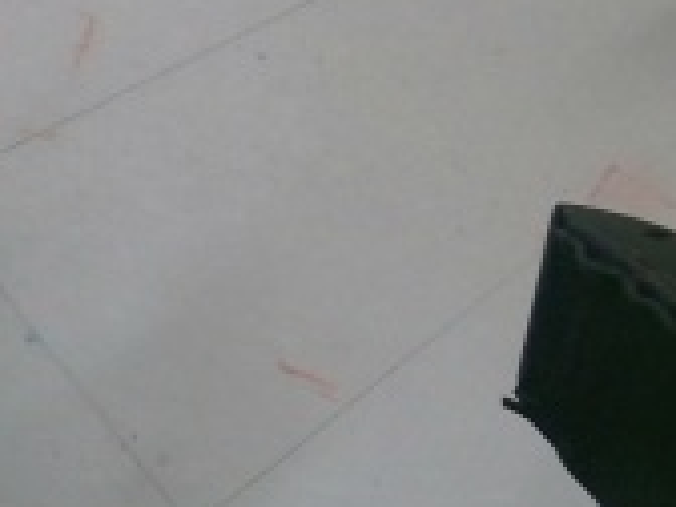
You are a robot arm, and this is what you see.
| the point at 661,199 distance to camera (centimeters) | 25 |
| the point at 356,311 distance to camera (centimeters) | 20 |
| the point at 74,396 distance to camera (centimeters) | 17 |
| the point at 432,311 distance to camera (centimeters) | 20 |
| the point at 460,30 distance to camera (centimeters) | 26 |
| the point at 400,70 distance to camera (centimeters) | 24 |
